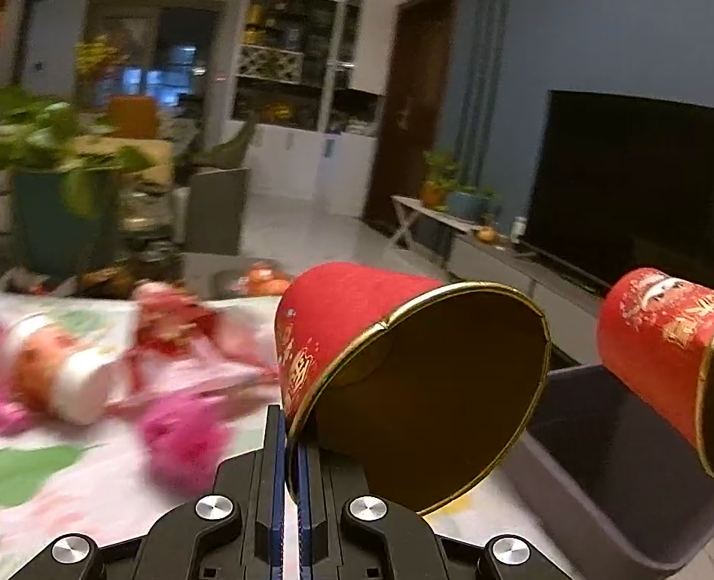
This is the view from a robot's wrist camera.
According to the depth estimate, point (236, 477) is 9 cm from the camera.
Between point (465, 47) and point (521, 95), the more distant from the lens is point (465, 47).
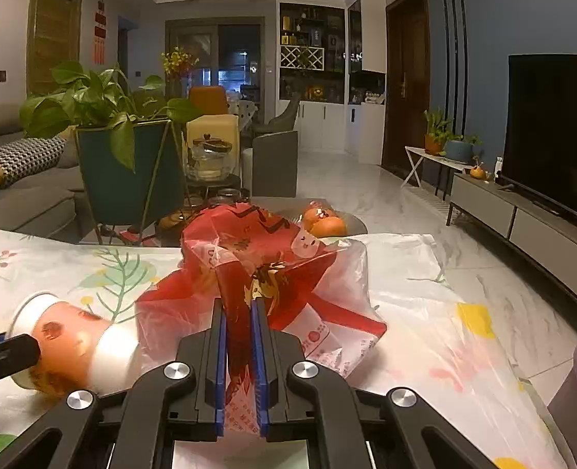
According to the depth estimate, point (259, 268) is 14 cm from the camera.
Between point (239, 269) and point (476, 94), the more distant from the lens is point (476, 94).
